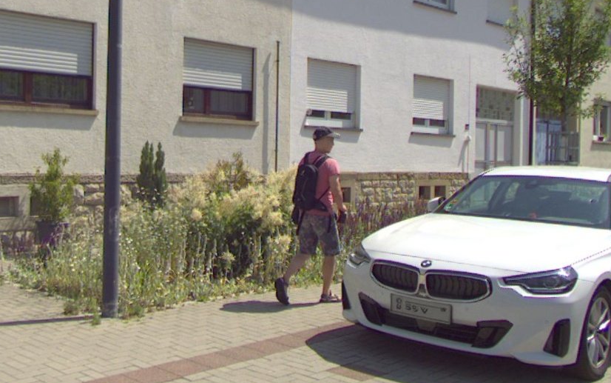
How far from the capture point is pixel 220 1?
12.7 meters

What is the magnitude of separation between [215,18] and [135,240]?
19.4 ft

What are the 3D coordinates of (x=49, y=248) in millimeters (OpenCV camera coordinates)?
(-3035, 673, 8427)

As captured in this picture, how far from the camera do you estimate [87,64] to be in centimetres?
1081

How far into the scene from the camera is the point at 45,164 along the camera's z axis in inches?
400

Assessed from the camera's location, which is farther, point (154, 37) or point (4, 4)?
point (154, 37)

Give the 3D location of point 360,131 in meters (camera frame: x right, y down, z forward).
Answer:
(1.11, -1.23, 16.13)

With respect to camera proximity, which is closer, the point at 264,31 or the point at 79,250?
the point at 79,250

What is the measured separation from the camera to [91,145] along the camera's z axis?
1082cm

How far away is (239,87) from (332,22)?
2.97 meters

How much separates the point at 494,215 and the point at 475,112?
13.7 metres

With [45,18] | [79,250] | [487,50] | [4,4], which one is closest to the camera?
[79,250]

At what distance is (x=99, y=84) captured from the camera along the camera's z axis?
10.9 metres

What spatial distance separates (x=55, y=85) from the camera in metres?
10.9

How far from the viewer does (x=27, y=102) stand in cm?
1006

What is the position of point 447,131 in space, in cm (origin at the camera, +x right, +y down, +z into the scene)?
(332, -142, 1880)

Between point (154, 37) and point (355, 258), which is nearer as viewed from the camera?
point (355, 258)

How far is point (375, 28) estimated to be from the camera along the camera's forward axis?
16.4 metres

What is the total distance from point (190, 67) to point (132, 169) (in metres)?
2.12

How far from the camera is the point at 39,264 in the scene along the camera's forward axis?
8.09m

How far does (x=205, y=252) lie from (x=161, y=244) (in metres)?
0.55

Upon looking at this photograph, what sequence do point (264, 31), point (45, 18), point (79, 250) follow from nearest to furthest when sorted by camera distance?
point (79, 250)
point (45, 18)
point (264, 31)

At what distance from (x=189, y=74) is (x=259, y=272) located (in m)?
5.01
